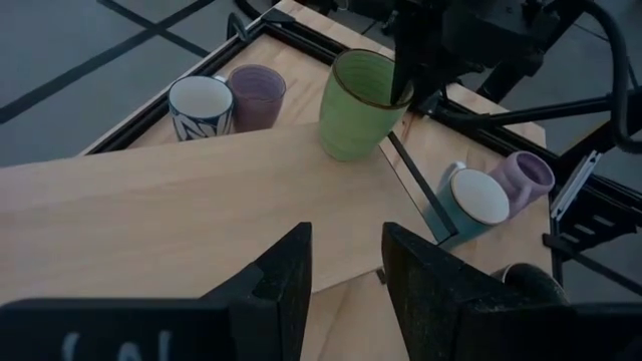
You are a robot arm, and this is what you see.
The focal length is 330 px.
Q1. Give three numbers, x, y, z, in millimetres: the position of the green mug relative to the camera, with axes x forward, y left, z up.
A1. [314, -35, 65]

